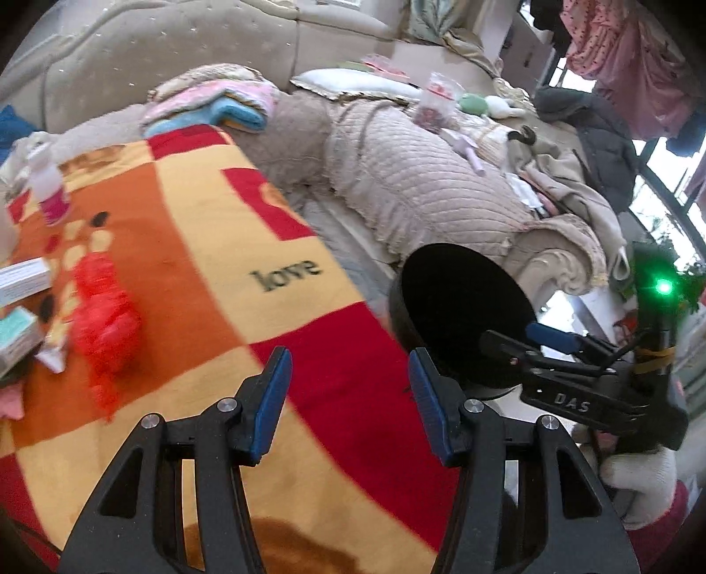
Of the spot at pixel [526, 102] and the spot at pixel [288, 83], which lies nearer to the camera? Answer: The spot at pixel [526, 102], I think.
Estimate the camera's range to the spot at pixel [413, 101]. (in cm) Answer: It's about 120.2 cm away.
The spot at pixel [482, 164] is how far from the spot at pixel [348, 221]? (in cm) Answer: I get 58.2 cm.
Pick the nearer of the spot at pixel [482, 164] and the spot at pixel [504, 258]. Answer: The closer one is the spot at pixel [504, 258].
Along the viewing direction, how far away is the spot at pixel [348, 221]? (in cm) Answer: The depth is 110.0 cm.
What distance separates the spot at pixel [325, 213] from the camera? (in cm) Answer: 111.3 cm from the camera.
